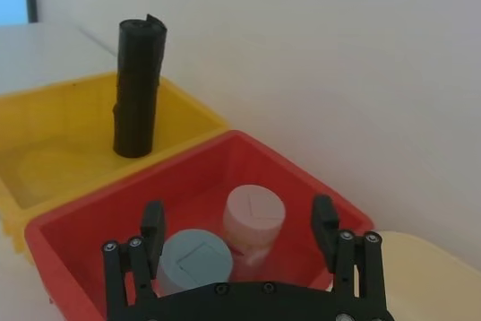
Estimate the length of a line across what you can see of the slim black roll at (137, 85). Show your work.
True size ≈ 4.1 cm
Opposite edges: (117, 84), (156, 87)
Apparent size = √((156 - 117)² + (87 - 84)²) = 39 px
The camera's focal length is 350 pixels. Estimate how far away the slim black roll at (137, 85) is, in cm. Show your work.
Depth = focal length × true size / apparent size = 350 × 4.1 / 39 = 36.8 cm
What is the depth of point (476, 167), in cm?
29.4
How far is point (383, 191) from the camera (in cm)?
36.1
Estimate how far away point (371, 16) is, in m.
0.317
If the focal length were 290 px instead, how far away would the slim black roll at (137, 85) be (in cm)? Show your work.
Depth = focal length × true size / apparent size = 290 × 4.1 / 39 = 30.5 cm
